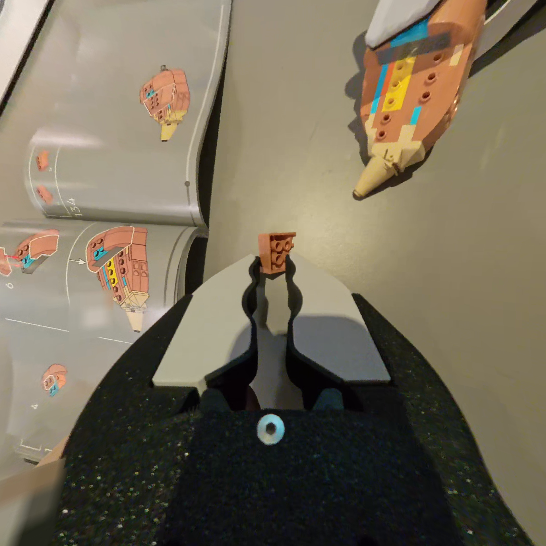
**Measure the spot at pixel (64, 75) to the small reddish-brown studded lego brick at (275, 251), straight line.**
Roughly 9.4in

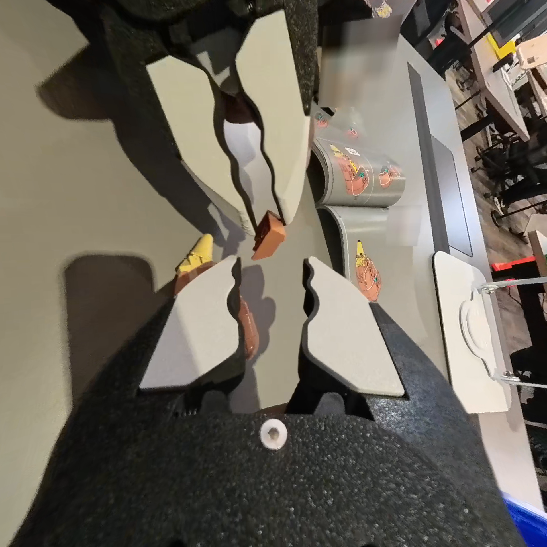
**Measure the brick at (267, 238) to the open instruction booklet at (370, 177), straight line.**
Roughly 7.9in

